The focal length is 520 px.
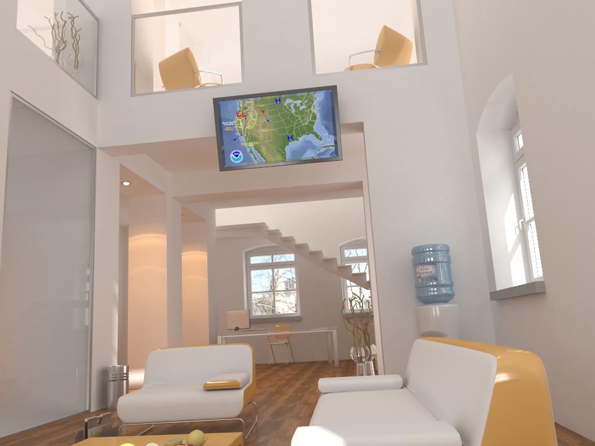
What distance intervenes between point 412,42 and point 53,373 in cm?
517

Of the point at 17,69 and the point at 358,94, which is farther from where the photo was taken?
the point at 358,94

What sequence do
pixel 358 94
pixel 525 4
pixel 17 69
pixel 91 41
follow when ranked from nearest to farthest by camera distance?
pixel 525 4
pixel 17 69
pixel 358 94
pixel 91 41

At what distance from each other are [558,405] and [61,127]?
5186 mm

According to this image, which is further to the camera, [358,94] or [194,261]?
[194,261]

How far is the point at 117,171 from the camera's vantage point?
661 cm

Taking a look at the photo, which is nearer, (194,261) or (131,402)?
(131,402)

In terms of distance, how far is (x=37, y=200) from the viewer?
16.1ft

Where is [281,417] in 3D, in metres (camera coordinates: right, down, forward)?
(-0.14, 1.71, 4.54)

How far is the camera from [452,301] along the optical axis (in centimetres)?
530

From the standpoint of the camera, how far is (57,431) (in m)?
4.49

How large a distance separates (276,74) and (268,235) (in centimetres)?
591

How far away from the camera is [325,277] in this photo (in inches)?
468

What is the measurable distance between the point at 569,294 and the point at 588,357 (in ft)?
1.32

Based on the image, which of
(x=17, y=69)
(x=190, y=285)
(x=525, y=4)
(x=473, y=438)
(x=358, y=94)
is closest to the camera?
(x=473, y=438)

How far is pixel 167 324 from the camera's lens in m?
7.92

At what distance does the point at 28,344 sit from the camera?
4614 millimetres

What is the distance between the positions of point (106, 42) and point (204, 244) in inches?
191

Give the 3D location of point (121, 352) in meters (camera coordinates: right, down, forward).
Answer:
(-4.12, 3.03, 12.06)

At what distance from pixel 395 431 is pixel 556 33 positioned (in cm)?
269

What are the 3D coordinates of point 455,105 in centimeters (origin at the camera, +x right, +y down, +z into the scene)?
(175, -129, 570)

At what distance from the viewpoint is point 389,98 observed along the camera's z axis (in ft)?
19.0

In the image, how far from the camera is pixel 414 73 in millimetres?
5824
